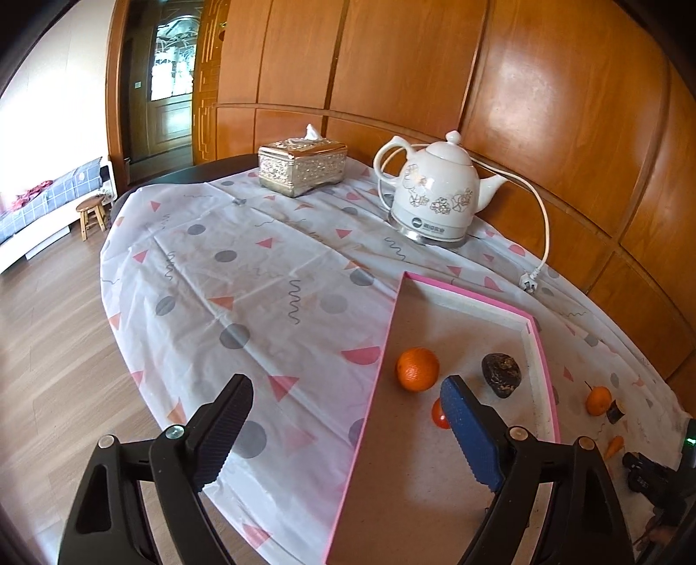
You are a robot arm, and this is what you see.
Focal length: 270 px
Question: What distance is the spot at (x=353, y=235) from the camera at?
(a) 40.7 cm
(b) 7.1 cm
(c) 12.7 cm
(d) 22.8 cm
Answer: (a)

Question: Could you figure out which of the spot at (x=564, y=349) and the spot at (x=417, y=161) is farther away?
(a) the spot at (x=417, y=161)
(b) the spot at (x=564, y=349)
Answer: (a)

Question: Which of the spot at (x=539, y=132) and the spot at (x=408, y=76) is at the greater distance from the camera?
(a) the spot at (x=539, y=132)
(b) the spot at (x=408, y=76)
Answer: (b)

